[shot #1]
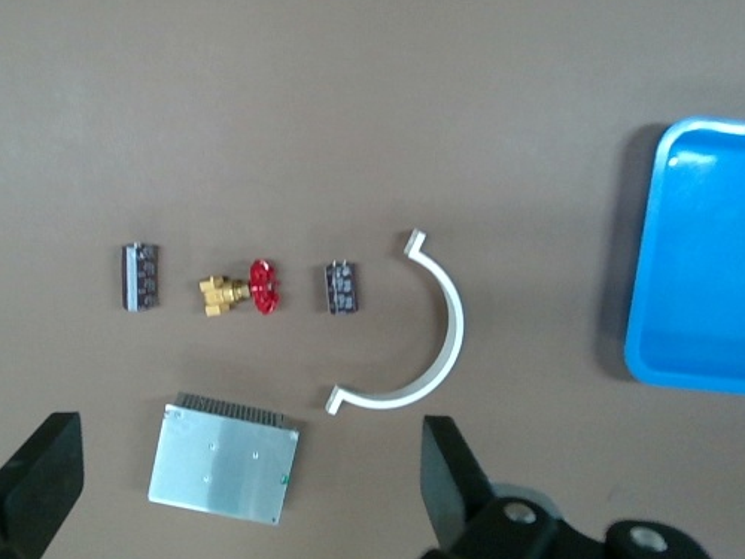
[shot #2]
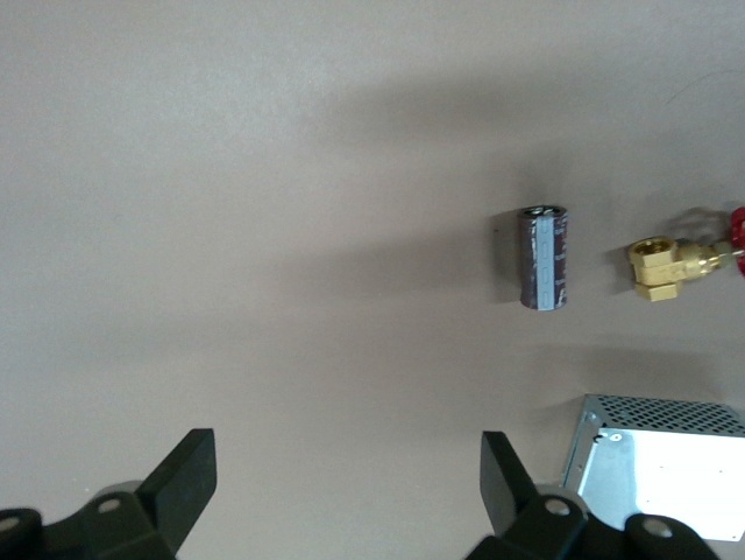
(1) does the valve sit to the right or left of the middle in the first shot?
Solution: Left.
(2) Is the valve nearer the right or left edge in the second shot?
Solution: Right.
